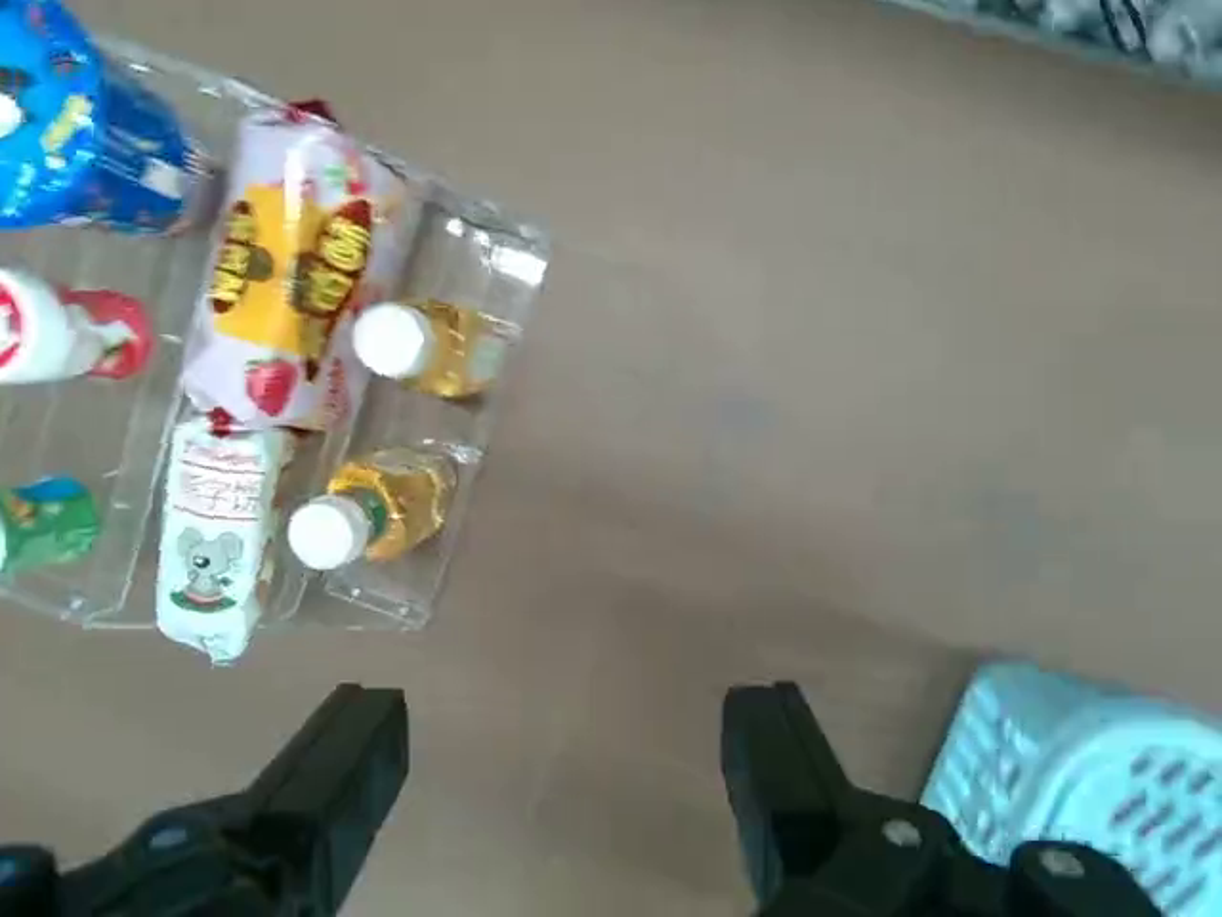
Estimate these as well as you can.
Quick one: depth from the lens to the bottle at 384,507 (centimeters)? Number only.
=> 45.8
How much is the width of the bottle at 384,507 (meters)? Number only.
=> 0.068
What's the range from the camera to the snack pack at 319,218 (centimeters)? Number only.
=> 39.6
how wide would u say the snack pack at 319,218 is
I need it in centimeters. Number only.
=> 10.2
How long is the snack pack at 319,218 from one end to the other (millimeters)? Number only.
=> 161
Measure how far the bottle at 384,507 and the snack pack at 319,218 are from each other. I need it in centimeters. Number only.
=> 17.1
